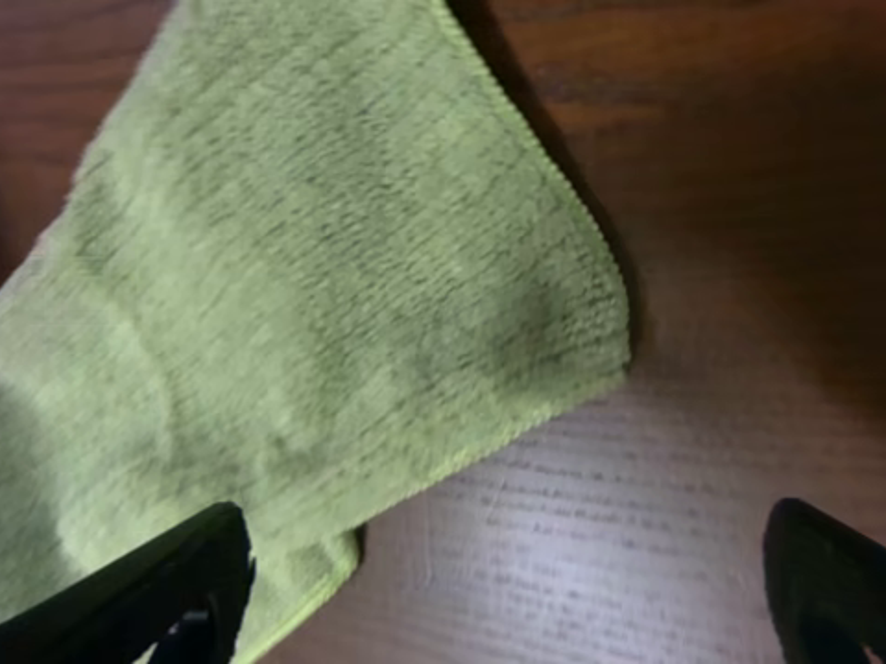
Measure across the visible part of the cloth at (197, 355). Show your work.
Real span: about 15.2 cm
Opposite edges: (72, 190), (355, 563)
Span in pixels = sqrt((355 - 72)^2 + (563 - 190)^2) = 468 px
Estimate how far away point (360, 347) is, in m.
0.160
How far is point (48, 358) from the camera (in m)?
0.211
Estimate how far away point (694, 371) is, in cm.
13.1
